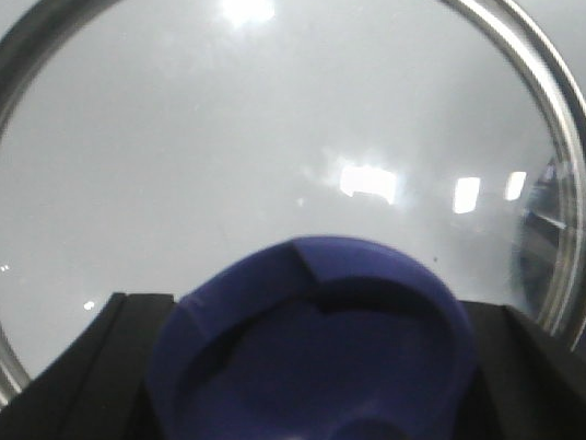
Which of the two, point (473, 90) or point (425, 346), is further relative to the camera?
point (473, 90)

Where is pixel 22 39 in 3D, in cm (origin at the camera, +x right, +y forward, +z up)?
(-7.4, 14.9, 4.9)

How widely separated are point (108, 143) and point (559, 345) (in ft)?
0.817

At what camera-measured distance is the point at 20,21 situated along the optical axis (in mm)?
147

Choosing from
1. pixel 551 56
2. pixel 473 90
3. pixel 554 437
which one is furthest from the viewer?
pixel 473 90

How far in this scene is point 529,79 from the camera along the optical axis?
0.148 m

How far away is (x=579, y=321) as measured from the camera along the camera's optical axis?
163 millimetres

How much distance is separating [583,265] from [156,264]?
20.4cm

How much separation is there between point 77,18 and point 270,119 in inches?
5.48

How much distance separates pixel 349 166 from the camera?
28.4cm

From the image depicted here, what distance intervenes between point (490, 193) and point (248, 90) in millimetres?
139

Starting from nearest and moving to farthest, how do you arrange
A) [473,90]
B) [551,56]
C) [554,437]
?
[554,437]
[551,56]
[473,90]

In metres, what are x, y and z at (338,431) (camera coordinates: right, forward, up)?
(0.007, 0.084, -0.033)

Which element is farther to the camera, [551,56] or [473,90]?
[473,90]

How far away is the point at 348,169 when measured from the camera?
0.284 metres

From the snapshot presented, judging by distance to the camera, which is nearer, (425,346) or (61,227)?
(425,346)

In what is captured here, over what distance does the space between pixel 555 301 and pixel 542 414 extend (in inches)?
3.92

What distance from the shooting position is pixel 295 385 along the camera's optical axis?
0.084m

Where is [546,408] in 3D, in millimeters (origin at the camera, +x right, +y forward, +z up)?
(38, 80, -28)

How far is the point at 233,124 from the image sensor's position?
0.283 m

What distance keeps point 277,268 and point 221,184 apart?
212mm

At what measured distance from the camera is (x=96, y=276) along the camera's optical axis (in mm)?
288

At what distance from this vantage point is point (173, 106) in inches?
11.12
